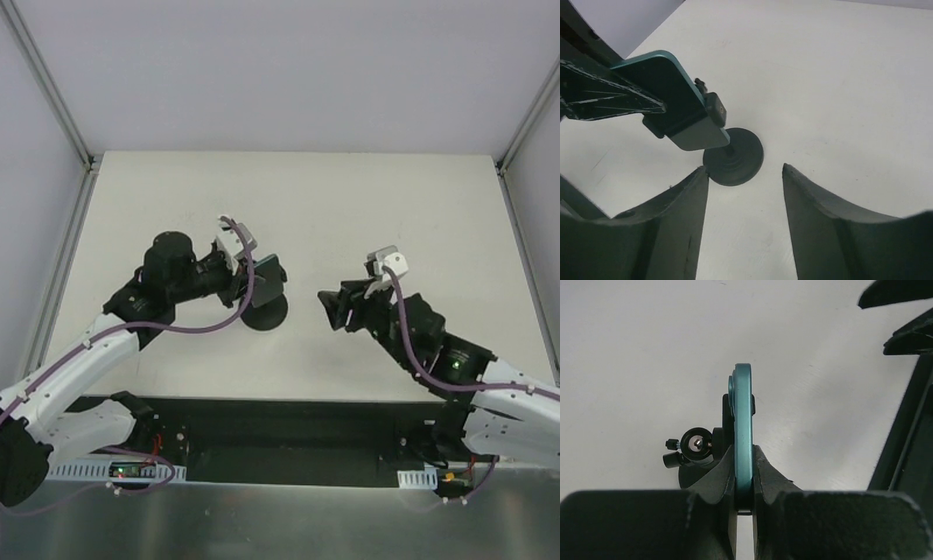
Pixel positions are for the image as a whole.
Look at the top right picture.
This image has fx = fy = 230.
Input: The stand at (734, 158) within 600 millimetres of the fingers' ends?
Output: Yes.
